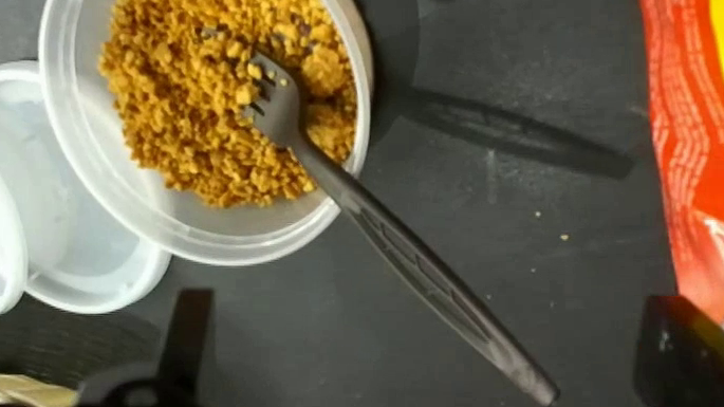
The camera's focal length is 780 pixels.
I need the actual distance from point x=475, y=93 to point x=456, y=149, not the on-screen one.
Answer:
Approximately 2.1cm.
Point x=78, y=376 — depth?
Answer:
Approximately 38.8cm.
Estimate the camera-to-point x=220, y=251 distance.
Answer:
Approximately 27.8cm.
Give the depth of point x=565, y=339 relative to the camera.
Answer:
Approximately 28.9cm.
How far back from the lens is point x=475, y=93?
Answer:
Approximately 26.1cm.
